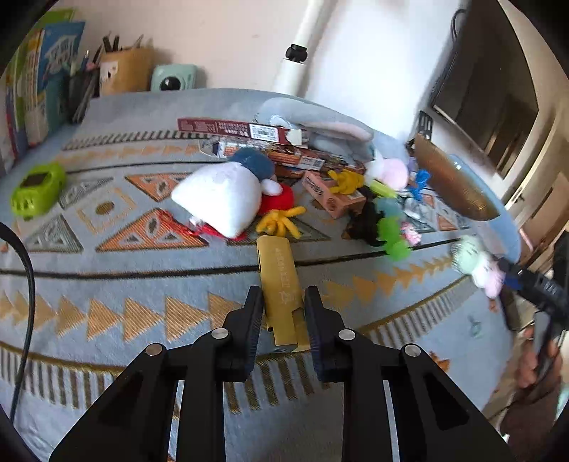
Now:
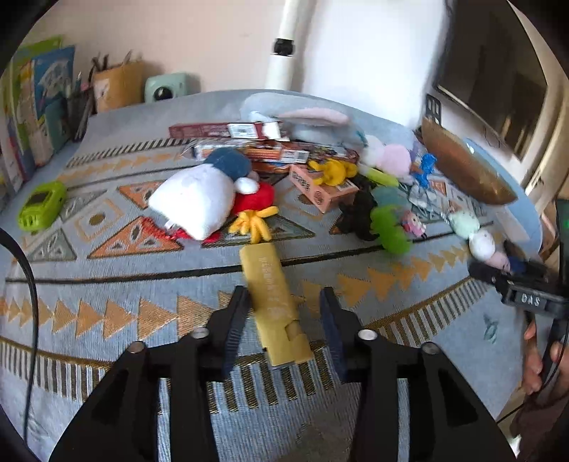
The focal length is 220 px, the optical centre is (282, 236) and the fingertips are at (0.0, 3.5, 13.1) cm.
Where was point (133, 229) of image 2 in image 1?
[149, 222]
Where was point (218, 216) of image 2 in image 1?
[248, 215]
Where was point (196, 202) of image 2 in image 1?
[227, 199]
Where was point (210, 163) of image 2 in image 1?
[238, 162]
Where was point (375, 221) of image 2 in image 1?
[383, 229]
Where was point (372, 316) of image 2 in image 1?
[381, 313]
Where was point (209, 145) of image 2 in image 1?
[232, 143]
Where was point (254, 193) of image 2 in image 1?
[278, 195]
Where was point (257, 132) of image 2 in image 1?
[279, 136]
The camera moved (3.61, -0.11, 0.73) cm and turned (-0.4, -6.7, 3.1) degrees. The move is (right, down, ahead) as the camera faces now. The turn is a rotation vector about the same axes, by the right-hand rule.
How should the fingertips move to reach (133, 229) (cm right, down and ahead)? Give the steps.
Same point in image 1: (149, 222)
Lens distortion: too large to triangulate
Estimated depth ≈ 14.6 cm
Right of the camera ≈ -11.9 cm
Down from the camera ≈ -0.6 cm
Offset = (right, down, depth) - fingertips = (-11.9, -0.6, 14.6) - (0.0, 3.5, 13.1) = (-11.9, -4.1, 1.5) cm
Between the fingers? no
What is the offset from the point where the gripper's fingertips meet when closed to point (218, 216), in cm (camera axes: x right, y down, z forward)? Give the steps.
Same point in image 1: (248, 215)
Lens distortion: small
Without the rotation = (248, 215) rotated by (0.4, 6.7, -3.1) degrees = (273, 215)
Shift in x = 273 - 218 = 55 px
Pixels from centre = 273 - 282 = -9 px
Depth = (focal length * move right - pixels from centre * move ahead) / shift = (220 * 3.61 - (-9) * 0.73) / 55 = (794.2 - (-6.57)) / 55 = 800.77 / 55 = 14.6 cm
Right of the camera ≈ -4.4 cm
Down from the camera ≈ -1.4 cm
Offset = (right, down, depth) - fingertips = (-4.4, -1.4, 14.6) - (0.0, 3.5, 13.1) = (-4.4, -4.9, 1.5) cm
Between the fingers? no
